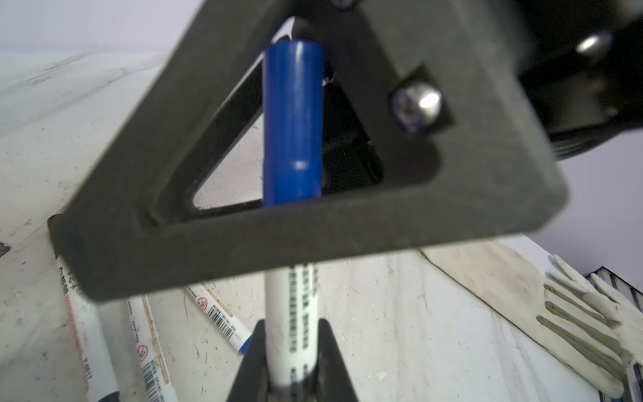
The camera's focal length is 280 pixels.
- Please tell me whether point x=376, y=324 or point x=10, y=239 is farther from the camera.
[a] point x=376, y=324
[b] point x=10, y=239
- [a]
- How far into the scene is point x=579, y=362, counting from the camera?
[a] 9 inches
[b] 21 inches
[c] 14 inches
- [c]
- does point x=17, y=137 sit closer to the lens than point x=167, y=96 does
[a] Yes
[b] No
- [b]
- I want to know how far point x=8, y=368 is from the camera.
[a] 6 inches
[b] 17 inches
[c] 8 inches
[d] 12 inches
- [a]
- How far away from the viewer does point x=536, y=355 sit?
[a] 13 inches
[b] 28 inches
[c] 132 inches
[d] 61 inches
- [a]
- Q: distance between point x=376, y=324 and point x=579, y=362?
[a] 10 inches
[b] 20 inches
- [a]
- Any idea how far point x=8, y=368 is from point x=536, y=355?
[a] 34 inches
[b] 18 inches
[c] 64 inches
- [b]
